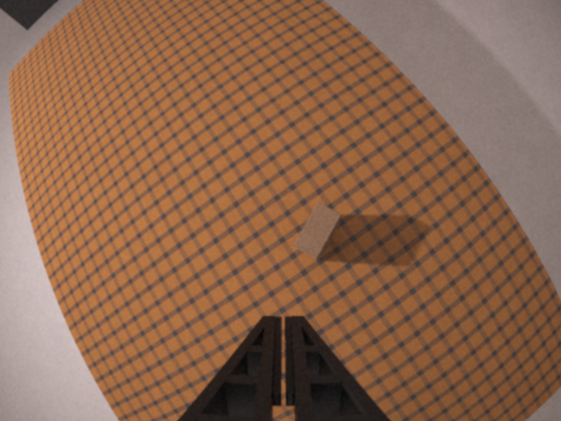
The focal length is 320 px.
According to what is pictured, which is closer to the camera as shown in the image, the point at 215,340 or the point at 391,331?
the point at 391,331

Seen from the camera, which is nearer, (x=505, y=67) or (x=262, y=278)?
(x=262, y=278)

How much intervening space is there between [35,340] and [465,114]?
2.482 metres

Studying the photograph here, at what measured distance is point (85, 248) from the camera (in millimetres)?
523

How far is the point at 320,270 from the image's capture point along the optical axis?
45.1 cm

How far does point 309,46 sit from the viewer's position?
51.9cm

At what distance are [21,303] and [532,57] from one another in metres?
3.154

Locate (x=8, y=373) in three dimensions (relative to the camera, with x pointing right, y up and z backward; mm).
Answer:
(-1772, -1052, -1334)

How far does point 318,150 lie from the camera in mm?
483

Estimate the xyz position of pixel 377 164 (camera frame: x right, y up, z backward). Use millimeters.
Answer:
(146, 70, -464)

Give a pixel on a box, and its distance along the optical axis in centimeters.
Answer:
(318, 231), 36.7 centimeters

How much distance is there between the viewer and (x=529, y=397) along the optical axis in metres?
0.354

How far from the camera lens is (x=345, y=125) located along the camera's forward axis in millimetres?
483

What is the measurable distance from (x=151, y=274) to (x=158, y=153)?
210mm

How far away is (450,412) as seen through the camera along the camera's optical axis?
37.8cm

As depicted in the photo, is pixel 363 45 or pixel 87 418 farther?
pixel 87 418

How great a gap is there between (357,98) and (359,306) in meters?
0.325

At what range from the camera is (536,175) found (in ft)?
3.545
